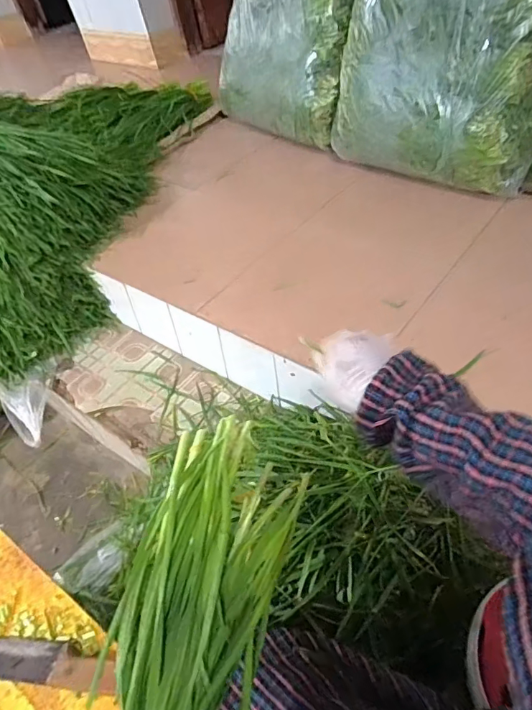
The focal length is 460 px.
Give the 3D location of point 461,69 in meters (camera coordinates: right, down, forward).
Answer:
(0.444, -0.636, 1.043)

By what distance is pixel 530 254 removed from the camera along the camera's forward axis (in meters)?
1.199

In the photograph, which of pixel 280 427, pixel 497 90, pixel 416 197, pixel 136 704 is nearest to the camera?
pixel 136 704

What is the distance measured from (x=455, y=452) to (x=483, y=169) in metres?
0.998

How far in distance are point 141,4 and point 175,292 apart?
1.984 meters

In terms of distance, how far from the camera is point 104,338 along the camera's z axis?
1302mm

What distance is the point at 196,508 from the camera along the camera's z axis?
34.1cm

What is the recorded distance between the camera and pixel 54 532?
3.637ft

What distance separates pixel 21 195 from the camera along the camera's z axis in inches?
47.32

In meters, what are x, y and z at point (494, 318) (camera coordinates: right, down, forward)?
(0.705, -0.108, 1.358)

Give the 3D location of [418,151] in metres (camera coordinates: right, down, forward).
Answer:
(0.395, -0.512, 1.179)

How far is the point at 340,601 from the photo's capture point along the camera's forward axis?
0.546m

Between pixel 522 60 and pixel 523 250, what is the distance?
1.433 ft

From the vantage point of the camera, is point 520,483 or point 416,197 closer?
point 520,483

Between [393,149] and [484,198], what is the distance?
0.896 ft

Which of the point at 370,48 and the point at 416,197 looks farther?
the point at 416,197

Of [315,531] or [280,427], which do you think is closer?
[315,531]

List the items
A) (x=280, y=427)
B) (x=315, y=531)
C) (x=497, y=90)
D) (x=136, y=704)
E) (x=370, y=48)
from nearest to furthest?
(x=136, y=704) < (x=315, y=531) < (x=280, y=427) < (x=497, y=90) < (x=370, y=48)

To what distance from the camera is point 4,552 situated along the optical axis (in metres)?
0.647

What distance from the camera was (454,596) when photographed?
628mm

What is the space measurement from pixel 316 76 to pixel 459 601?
4.548ft

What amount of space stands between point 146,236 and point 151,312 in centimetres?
26.8

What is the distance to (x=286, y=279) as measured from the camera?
1.089 metres
